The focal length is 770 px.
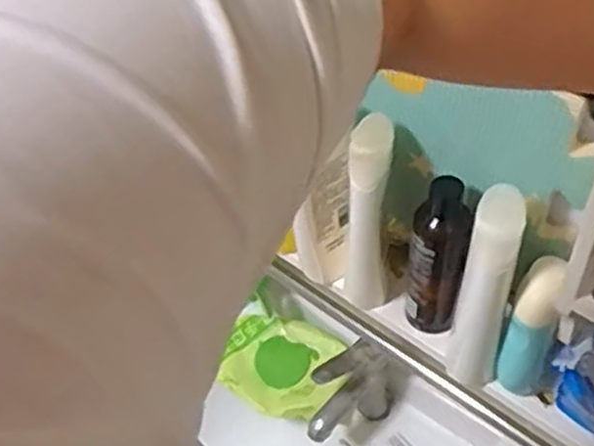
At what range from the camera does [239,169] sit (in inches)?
7.10

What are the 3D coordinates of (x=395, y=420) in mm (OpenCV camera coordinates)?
(138, 277, 1077)

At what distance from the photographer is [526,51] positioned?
251 millimetres

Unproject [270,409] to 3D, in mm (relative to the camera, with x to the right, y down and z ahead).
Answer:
(-38, 263, 1082)

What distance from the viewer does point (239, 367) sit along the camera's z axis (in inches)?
44.01

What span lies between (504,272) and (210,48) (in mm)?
470

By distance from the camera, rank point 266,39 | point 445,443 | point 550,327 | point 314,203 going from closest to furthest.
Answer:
point 266,39 < point 550,327 < point 314,203 < point 445,443

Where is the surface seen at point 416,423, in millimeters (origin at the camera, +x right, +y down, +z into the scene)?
(166, 279, 1066)

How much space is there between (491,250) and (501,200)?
4.0 cm

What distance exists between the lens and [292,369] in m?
1.100

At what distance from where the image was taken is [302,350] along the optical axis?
110.5 cm

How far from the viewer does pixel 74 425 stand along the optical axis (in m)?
0.162

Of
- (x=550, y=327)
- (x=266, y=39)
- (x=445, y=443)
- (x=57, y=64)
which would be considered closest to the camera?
(x=57, y=64)

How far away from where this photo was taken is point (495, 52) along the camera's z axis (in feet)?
0.813

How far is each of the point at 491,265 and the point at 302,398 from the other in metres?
0.534

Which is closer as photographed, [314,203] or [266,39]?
[266,39]

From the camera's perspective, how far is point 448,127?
66.0 cm

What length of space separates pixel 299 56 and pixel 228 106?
0.029 m

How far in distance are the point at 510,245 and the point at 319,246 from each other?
9.43 inches

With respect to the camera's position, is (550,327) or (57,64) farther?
(550,327)

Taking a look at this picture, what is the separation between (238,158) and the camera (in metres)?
0.180

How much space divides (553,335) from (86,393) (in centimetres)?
56.7

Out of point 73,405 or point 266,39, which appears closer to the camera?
point 73,405
